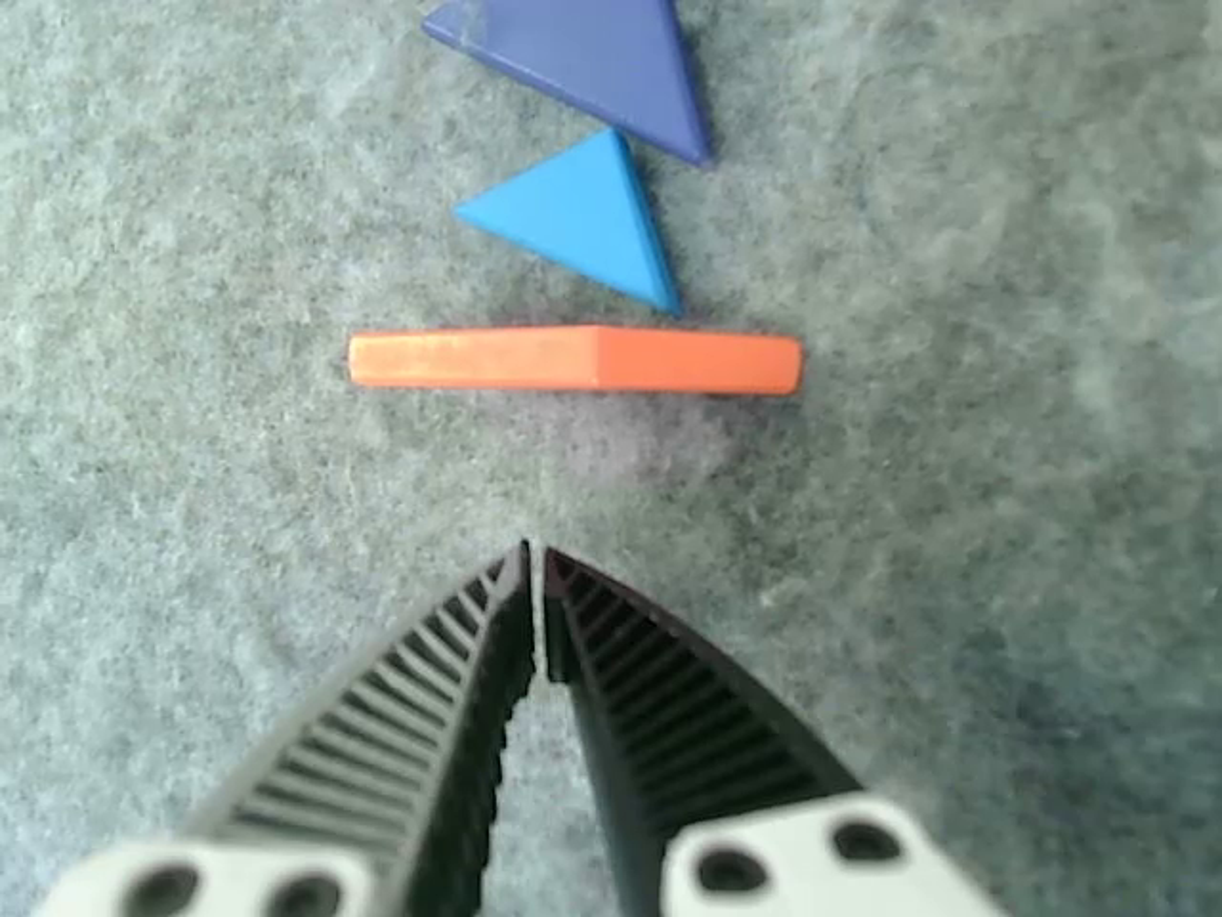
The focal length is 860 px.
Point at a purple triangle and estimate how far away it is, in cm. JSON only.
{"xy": [583, 54], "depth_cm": 16.6}
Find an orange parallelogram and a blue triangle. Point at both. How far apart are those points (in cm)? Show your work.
Orange parallelogram: at (575, 360), depth ≈ 13.7 cm
Blue triangle: at (575, 214), depth ≈ 16.6 cm
Difference across the image ≈ 3.1 cm
Depth difference = 16.6 - 13.7 = 2.9 cm
Distance = √(difference across the image² + depth difference²) = √(3.1² + 2.9²) = 4.2 cm
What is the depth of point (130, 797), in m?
0.212
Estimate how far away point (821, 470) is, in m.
0.156
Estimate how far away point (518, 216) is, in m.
0.170
